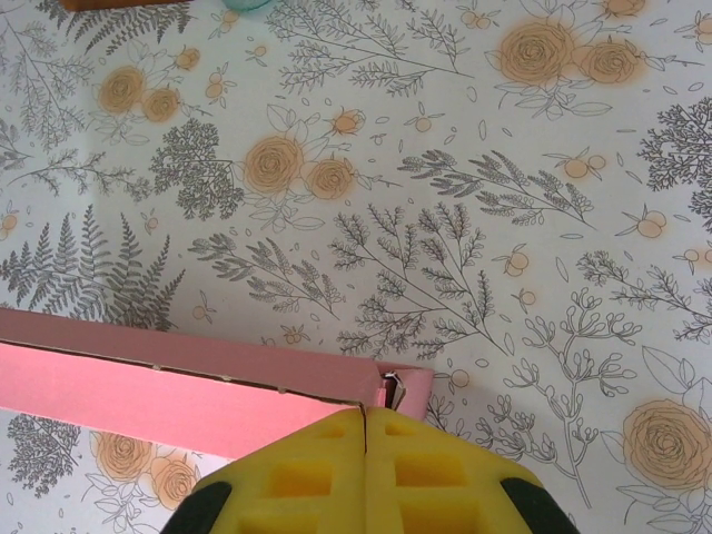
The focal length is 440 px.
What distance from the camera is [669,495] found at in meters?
0.194

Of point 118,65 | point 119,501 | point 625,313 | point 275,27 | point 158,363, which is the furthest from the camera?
point 118,65

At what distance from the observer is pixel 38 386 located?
0.124 m

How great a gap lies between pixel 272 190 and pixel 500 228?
14.0cm

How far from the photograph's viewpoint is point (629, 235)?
0.728 ft

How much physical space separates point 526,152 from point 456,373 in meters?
0.128

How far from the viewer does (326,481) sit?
0.071m

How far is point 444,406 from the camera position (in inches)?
8.82

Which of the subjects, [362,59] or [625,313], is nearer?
[625,313]

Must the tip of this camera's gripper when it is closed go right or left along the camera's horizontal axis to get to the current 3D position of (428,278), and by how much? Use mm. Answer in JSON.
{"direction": "right", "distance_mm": 37}

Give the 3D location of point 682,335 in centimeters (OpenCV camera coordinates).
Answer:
(15.5, 3.3, 20.6)

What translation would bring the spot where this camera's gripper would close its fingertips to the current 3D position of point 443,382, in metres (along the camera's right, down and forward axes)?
(0.043, 0.025, 0.134)

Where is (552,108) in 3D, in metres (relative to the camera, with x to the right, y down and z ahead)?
(0.110, -0.090, 0.246)

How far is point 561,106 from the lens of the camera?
0.804 feet

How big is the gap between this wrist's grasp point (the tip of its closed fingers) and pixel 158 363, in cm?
5.4

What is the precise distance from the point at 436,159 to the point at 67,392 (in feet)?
0.687

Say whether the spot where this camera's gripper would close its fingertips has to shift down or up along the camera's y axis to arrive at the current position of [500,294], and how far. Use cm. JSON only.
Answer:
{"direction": "up", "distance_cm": 2.1}

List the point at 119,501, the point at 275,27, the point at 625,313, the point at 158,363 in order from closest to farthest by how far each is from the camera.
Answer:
the point at 158,363 < the point at 625,313 < the point at 119,501 < the point at 275,27

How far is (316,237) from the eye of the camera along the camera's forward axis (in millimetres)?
261

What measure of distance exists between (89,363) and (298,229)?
0.532ft

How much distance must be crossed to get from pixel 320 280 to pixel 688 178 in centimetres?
20.2

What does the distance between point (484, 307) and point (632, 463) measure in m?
0.097

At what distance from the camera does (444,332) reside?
0.762 feet

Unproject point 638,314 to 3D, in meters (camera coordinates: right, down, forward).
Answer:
(0.138, 0.024, 0.213)

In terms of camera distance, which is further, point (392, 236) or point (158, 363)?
point (392, 236)

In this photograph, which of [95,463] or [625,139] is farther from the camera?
[95,463]

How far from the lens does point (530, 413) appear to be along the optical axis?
21.4 centimetres
